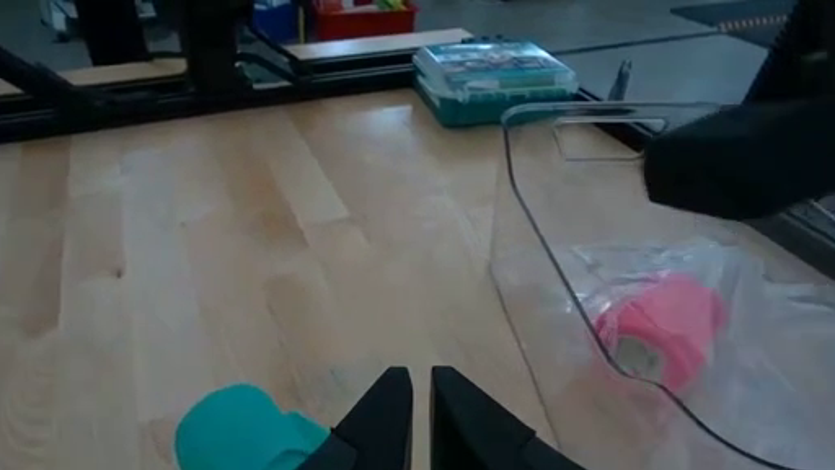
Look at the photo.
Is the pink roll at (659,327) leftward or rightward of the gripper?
Right, judging by the image.

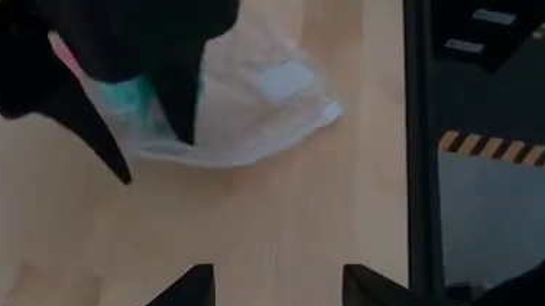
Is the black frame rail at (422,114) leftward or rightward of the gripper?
Right, judging by the image.

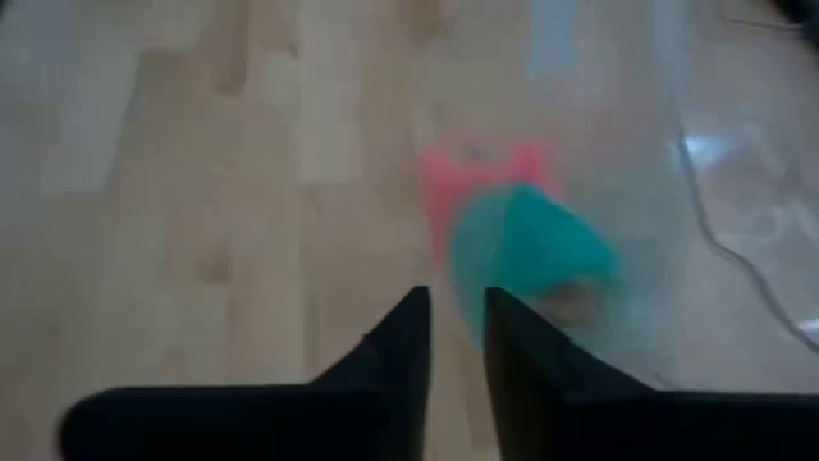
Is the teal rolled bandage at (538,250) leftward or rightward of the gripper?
Right, judging by the image.

